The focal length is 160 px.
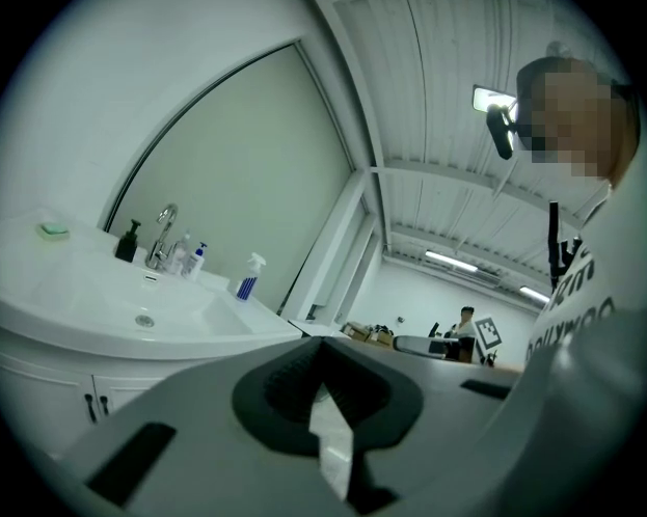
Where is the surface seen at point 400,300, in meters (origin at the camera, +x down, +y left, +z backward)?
(1.162, -2.123, -4.006)

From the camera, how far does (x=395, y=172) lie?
1828 mm

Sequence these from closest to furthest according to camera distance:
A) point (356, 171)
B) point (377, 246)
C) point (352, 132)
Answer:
1. point (352, 132)
2. point (356, 171)
3. point (377, 246)

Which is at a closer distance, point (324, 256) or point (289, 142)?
point (289, 142)

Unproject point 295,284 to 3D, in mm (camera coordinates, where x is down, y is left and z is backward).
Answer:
(291, 308, -1691)

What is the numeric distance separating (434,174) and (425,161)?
0.829 feet

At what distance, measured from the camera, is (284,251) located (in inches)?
55.42

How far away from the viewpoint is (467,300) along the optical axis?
3.38 metres

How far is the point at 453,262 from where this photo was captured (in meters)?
2.89

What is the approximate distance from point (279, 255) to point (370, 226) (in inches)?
75.74

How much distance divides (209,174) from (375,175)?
7.179 ft

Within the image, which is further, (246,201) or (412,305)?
(412,305)

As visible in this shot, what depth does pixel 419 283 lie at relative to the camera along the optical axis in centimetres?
398.9

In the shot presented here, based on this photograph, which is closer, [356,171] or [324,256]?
[324,256]

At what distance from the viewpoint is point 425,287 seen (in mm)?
3907

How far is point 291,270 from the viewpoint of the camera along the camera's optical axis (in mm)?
1582

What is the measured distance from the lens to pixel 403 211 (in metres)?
2.79

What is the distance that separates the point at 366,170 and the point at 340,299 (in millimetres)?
1977

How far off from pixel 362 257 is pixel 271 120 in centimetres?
303.8

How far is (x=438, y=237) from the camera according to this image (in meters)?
2.90

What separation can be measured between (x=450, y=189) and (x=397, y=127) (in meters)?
1.17

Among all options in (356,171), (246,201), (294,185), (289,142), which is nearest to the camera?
(246,201)

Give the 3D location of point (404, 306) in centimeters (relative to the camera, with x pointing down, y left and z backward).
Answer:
(132.4, -222.1, -392.5)
